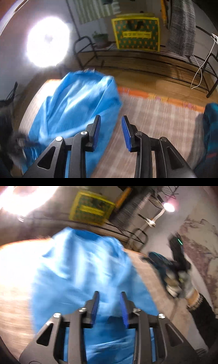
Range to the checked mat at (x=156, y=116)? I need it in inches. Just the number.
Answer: 6.6
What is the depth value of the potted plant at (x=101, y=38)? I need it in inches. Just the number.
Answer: 26.5
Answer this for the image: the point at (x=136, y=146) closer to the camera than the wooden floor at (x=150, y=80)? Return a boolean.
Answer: True
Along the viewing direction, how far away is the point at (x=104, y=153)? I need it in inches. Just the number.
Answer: 5.8
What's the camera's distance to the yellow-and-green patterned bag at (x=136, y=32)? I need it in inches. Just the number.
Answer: 17.7
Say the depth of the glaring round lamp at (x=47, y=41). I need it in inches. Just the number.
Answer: 12.8
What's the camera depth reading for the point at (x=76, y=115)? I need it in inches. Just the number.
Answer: 8.0
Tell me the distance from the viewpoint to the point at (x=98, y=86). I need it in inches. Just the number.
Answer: 9.1
